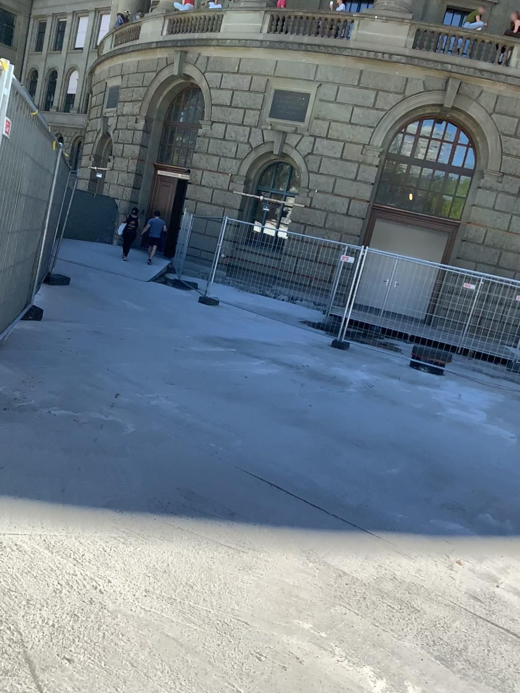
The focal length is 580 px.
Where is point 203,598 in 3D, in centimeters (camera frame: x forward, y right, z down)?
(226, -23, 99)

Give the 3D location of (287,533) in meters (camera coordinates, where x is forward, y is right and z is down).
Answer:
(2.97, 0.13, 0.97)

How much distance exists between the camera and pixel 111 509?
2.76 meters

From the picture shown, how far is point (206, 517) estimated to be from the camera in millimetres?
2926

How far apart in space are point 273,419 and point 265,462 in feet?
3.56

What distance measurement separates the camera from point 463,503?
4.03 metres

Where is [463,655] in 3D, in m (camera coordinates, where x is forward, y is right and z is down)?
(2.32, 0.81, 1.24)

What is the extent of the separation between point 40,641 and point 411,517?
2.39 meters

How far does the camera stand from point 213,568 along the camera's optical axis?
98.0 inches

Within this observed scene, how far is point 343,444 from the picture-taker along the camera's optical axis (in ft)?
15.7

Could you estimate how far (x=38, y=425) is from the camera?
3.56 m

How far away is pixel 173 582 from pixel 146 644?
1.26 feet

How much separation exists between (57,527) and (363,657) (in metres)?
1.35

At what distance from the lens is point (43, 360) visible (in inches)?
192

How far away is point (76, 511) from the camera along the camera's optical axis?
8.70 feet

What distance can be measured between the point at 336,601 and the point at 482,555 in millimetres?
1221

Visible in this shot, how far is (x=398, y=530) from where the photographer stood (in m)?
3.34
